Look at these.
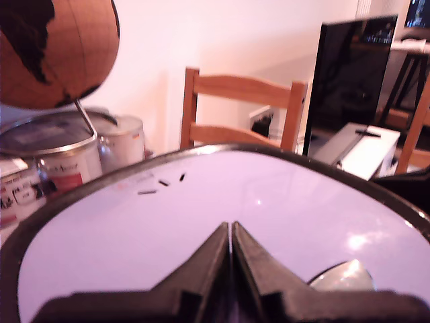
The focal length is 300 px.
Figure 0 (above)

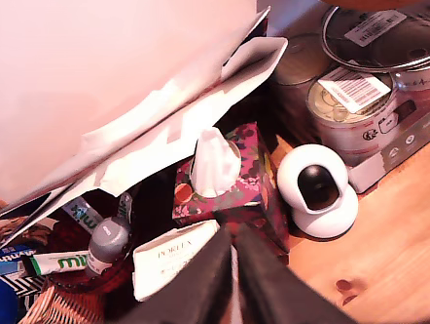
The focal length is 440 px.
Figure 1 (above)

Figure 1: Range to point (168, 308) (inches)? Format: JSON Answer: {"estimate_in": 3.4}
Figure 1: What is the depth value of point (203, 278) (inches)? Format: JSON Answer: {"estimate_in": 3.9}
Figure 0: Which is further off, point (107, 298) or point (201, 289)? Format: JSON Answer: {"estimate": "point (201, 289)"}
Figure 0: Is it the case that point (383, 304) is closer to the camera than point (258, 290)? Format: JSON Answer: {"estimate": true}
